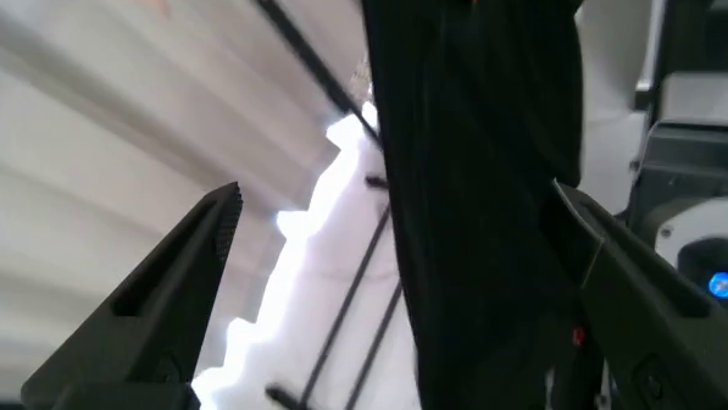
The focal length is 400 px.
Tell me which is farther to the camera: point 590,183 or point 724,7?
point 590,183

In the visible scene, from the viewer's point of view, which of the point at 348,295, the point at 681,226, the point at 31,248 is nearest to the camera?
the point at 681,226

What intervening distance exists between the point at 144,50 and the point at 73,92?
0.20 metres

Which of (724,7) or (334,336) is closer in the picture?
(724,7)

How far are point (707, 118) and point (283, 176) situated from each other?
123.4 centimetres

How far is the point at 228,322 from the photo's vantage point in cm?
129.3

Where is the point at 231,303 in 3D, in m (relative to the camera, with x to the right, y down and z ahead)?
(-0.447, 0.330, 1.320)

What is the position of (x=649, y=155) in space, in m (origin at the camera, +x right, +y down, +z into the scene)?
(0.272, -0.047, 0.381)

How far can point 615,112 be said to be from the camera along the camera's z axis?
109.9cm

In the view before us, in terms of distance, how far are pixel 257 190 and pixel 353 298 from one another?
0.50 metres

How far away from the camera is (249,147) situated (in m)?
1.32

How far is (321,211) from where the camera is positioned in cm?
136.4

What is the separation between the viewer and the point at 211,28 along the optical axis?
114.4 centimetres

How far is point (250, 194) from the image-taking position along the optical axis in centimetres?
130.8

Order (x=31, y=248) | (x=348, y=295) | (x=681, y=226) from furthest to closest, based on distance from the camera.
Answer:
1. (x=348, y=295)
2. (x=31, y=248)
3. (x=681, y=226)

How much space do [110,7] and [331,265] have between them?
89.0 centimetres

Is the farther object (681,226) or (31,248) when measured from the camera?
(31,248)

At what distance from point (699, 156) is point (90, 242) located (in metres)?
1.19

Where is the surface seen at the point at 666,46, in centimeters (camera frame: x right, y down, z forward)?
(30.7, -16.1, 40.6)

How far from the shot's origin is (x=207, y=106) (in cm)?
116.1

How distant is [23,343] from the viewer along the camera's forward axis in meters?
0.93

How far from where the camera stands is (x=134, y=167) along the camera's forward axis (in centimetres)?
102.8

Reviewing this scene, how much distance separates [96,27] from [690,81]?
1109 mm
